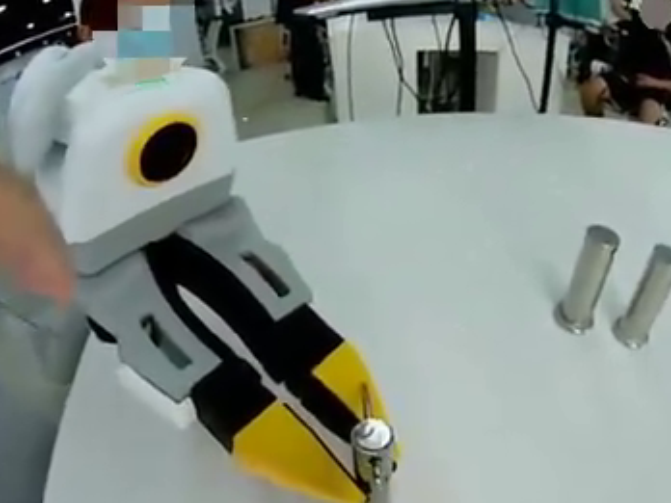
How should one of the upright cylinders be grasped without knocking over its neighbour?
Approach slowly and close the jaws around its shaft, keeping them clear of the one beside it.
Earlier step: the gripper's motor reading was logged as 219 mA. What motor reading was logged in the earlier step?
219 mA
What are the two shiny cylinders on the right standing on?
They are standing on the white tabletop, next to each other.
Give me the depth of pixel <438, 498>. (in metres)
0.148
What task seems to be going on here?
A gripper seems to be picking up or placing a small metal part.
